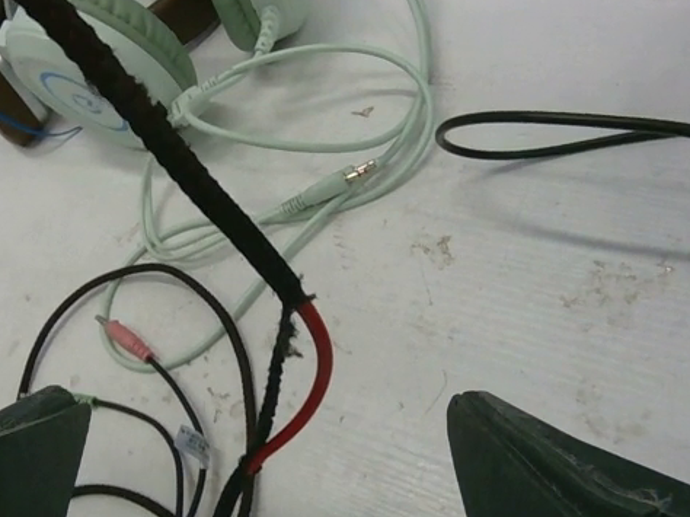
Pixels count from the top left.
Suppose someone at the camera is told the white headset seen at x=258, y=12 is rightward of the pink plug. Were they told the truth?
Yes
If you tore the picture into two strips with a vertical tear separating the pink plug from the white headset seen at x=258, y=12, which strip would the white headset seen at x=258, y=12 be on, the left or right strip?
Right
Would a sideways shift to the camera's right take the gripper away from or toward the brown headset seen at x=181, y=8?
Away from
If the photo is rotated 90 degrees clockwise, which ends up farther right: the brown headset seen at x=181, y=8 or the pink plug?
The brown headset
Viewed upside down, would the pink plug look higher in the photo than the brown headset seen at x=181, y=8?
Yes
